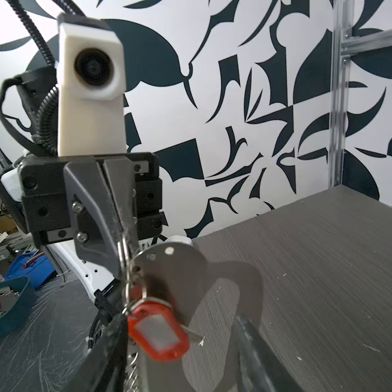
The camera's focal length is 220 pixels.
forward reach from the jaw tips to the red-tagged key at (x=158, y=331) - 0.7cm
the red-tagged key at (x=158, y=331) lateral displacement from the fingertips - 1.0cm to the left
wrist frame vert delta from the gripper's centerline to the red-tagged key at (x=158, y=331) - 1.5cm down
